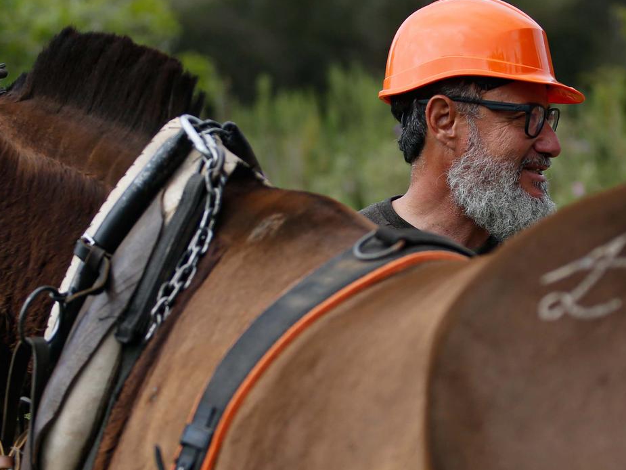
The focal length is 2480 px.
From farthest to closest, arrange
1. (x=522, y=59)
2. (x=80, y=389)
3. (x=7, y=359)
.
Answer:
(x=522, y=59) > (x=7, y=359) > (x=80, y=389)

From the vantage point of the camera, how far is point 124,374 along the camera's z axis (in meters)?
4.26

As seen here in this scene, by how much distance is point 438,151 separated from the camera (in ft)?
21.1

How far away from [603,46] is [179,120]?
47.3 m

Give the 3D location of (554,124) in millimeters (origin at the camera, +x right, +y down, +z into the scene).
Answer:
(643, -295, 6591)

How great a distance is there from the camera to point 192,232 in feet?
14.5

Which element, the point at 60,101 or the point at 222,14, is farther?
the point at 222,14

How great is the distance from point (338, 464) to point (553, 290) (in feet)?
1.52

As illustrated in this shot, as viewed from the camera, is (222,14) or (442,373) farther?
(222,14)

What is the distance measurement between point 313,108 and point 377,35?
25.9m

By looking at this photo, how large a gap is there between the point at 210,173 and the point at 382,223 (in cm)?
210

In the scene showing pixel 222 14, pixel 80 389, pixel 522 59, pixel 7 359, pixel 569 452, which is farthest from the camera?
pixel 222 14

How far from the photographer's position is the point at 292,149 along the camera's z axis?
21.0 metres

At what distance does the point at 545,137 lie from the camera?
6340 mm

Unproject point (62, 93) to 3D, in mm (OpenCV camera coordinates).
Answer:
(-523, -294, 5203)

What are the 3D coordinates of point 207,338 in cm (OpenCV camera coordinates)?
(-18, 17, 413)

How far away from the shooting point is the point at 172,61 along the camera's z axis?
507cm

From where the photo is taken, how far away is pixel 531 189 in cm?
633

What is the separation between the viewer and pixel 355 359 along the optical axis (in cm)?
345

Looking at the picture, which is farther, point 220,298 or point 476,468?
point 220,298

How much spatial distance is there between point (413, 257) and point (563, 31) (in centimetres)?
4736

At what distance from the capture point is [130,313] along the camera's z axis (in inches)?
168

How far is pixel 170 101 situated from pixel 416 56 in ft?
4.40
